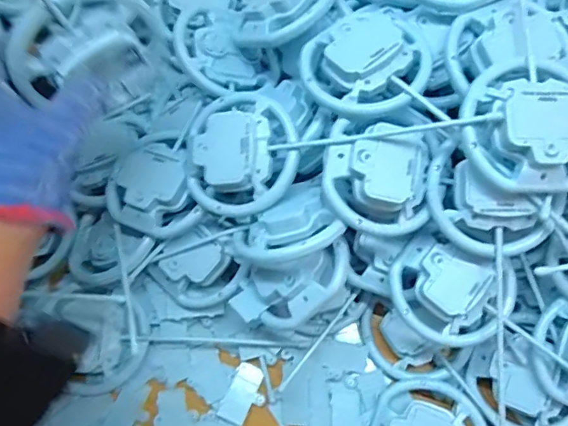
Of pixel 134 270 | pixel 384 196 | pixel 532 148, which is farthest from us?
pixel 134 270

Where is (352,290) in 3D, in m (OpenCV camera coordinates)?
(0.063, 0.072, 0.443)

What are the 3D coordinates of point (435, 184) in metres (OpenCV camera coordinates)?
(0.119, -0.022, 0.372)

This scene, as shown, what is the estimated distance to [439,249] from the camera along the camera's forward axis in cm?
38.8

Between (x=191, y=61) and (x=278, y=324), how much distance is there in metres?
0.247

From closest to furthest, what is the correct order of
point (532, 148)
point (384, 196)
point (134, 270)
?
1. point (532, 148)
2. point (384, 196)
3. point (134, 270)

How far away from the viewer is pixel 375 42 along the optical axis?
37.8 centimetres

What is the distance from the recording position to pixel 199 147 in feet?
1.327

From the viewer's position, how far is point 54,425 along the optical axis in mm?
451

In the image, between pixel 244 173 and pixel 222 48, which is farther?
pixel 222 48

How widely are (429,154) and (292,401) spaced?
25.4 centimetres

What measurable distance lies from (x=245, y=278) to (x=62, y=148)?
192mm

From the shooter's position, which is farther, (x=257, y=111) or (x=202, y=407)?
(x=202, y=407)

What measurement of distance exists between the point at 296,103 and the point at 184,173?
115mm

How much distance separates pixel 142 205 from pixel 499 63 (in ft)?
1.014

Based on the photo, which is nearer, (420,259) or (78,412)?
(420,259)

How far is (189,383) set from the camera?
0.461m

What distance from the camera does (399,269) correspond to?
0.401m

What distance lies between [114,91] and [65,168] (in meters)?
0.080

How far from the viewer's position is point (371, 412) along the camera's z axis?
43.6 centimetres

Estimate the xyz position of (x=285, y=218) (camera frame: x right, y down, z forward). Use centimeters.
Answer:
(0.2, 0.4, 38.6)

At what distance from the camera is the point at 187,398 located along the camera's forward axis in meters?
0.456

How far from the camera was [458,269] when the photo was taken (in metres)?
0.383
